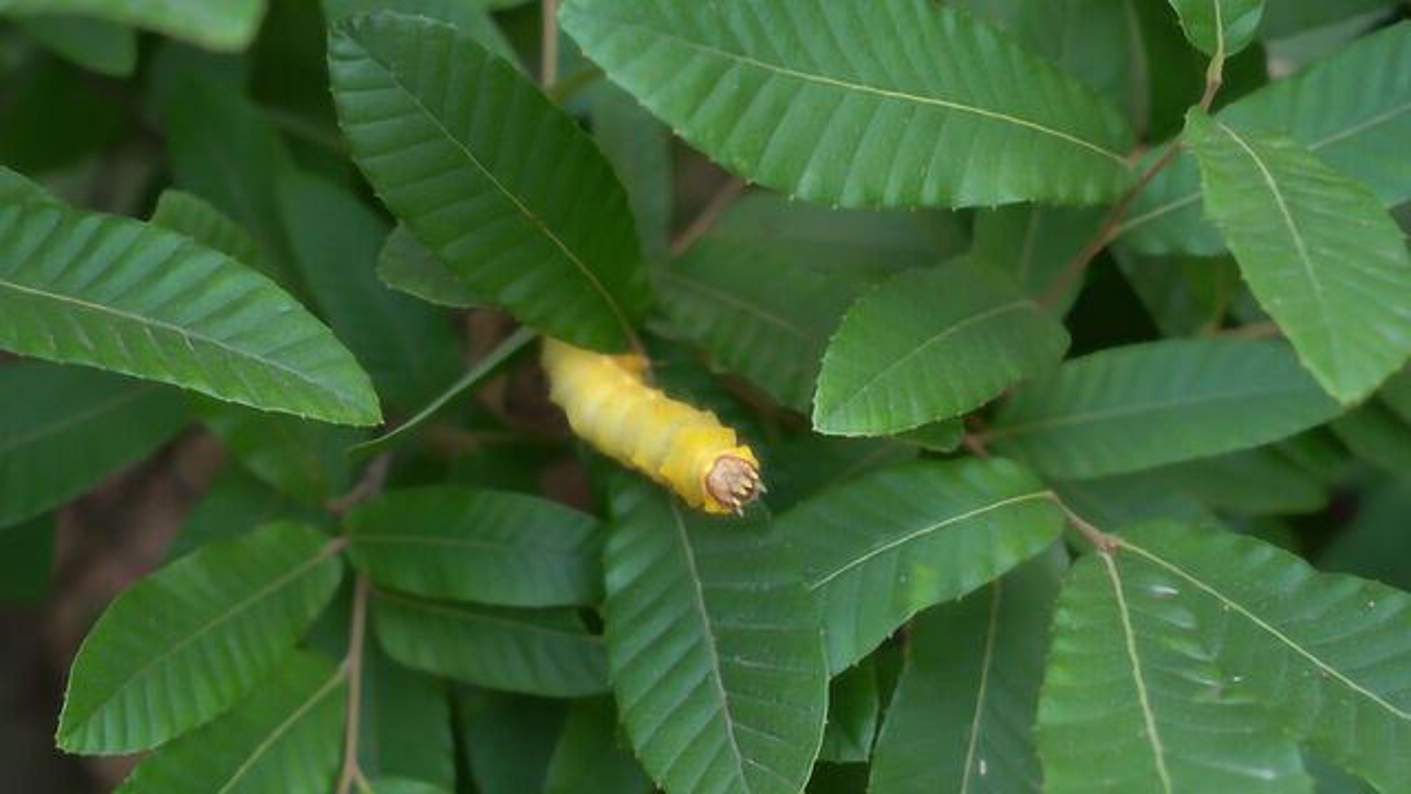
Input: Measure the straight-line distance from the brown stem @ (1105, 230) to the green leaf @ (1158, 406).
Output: 3.2 centimeters.
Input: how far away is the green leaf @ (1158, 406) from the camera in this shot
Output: 40.9 centimeters.
